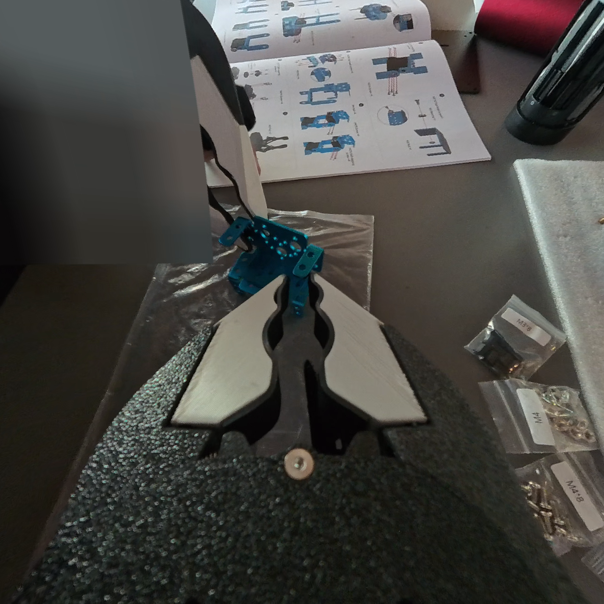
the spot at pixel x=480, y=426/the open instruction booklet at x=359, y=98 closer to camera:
spot at pixel x=480, y=426
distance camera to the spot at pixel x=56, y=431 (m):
0.167
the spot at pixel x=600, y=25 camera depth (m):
0.181
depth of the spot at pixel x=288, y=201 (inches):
9.3
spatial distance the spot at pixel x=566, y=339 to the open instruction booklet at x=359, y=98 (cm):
30.2
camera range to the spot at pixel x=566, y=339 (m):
0.171
